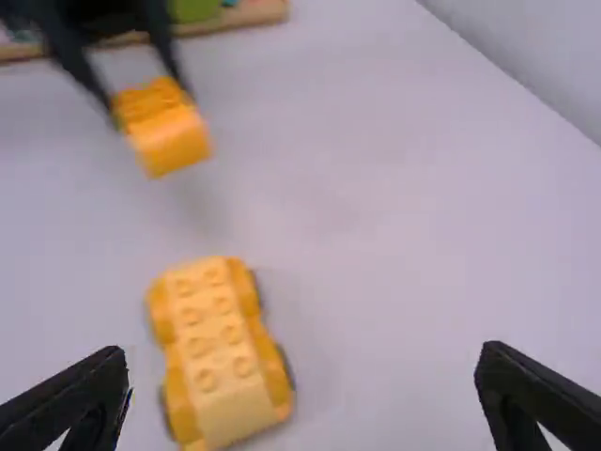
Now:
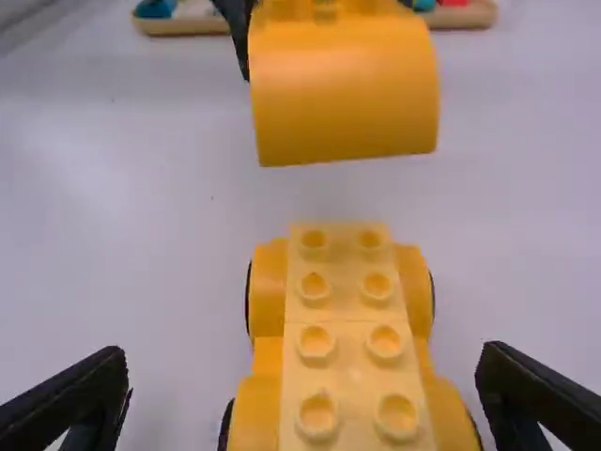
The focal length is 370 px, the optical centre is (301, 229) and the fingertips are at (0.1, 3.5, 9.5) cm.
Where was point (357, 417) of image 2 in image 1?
[224, 373]
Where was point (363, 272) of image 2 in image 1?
[213, 297]
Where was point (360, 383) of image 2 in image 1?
[221, 357]
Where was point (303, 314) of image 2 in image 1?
[185, 332]
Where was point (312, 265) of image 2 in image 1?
[183, 301]
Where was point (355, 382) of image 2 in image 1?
[219, 358]
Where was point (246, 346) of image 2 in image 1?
[158, 353]
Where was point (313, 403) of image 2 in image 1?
[200, 375]
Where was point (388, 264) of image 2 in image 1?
[226, 287]
